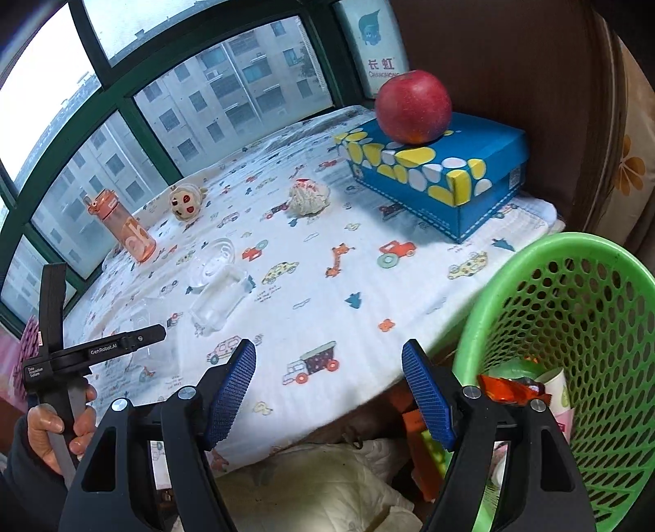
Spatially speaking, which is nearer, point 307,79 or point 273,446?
point 273,446

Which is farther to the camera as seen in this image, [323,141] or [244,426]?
[323,141]

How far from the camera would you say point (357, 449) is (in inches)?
13.43

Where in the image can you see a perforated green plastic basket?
(573, 319)

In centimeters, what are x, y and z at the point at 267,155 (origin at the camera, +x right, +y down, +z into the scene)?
(-16.5, -34.6, 63.4)

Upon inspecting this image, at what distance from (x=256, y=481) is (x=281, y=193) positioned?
47.3cm

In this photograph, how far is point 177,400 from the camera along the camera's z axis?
6.6 cm

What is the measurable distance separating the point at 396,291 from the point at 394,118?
0.18 meters

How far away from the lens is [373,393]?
0.18 meters

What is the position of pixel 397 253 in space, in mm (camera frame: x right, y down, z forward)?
(76, -28, 263)

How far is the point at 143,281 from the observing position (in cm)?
45.6

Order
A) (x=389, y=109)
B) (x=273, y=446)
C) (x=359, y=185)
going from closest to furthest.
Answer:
(x=273, y=446) → (x=389, y=109) → (x=359, y=185)

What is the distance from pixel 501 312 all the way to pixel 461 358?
66 millimetres

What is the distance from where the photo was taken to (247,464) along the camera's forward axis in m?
0.18

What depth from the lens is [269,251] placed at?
353 mm

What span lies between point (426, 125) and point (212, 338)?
343 mm

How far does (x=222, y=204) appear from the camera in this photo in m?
0.52

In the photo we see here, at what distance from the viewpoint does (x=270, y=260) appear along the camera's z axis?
339mm
